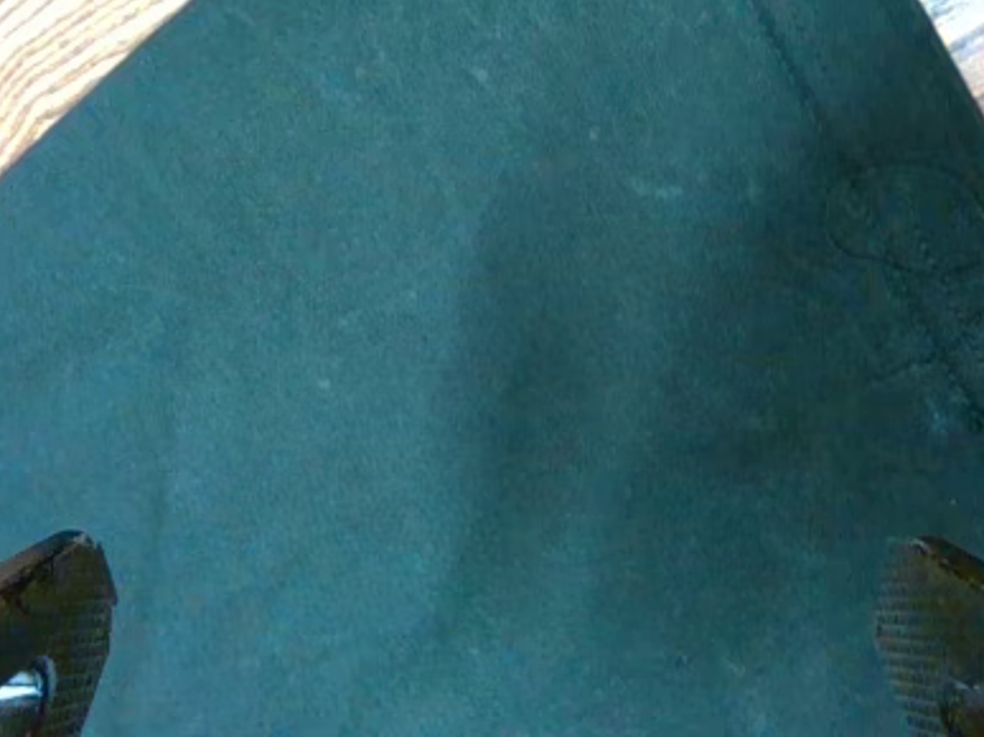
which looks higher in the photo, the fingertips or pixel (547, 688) the fingertips
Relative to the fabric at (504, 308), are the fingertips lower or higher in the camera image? lower
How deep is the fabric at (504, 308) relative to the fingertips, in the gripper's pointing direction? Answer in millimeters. 89
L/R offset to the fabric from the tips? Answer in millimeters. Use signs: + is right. 2
